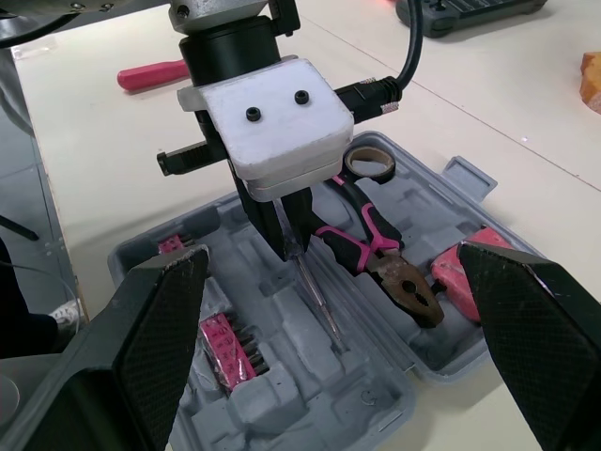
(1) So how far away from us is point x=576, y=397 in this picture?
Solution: 2.4 in
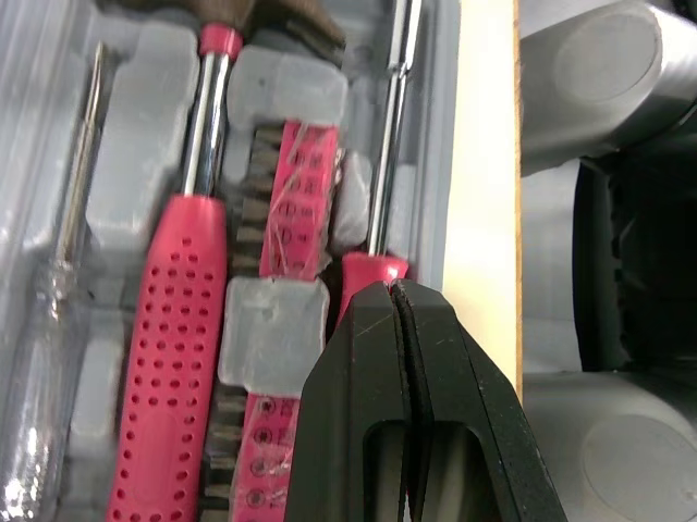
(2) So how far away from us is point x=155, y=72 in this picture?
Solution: 4.8 in
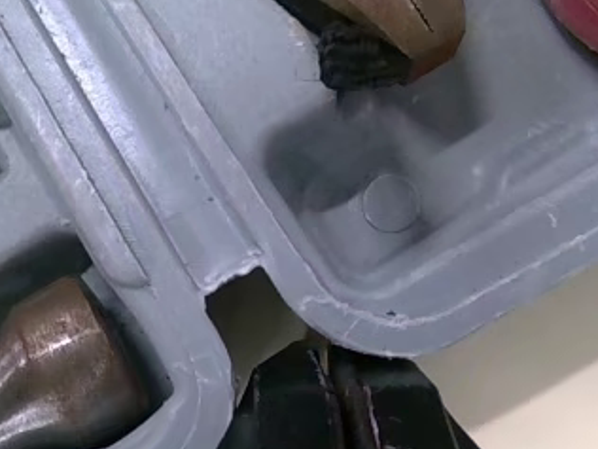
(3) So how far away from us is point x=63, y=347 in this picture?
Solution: 3.3 in
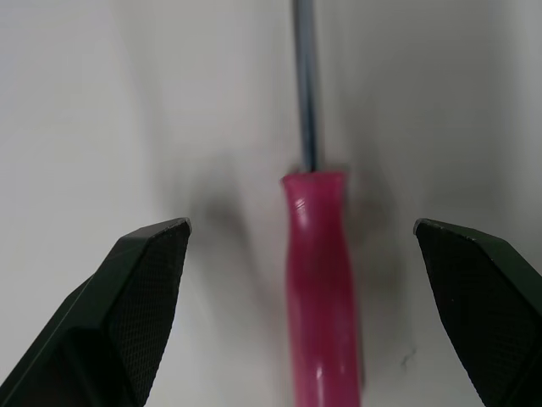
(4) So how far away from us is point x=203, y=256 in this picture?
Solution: 3.9 in
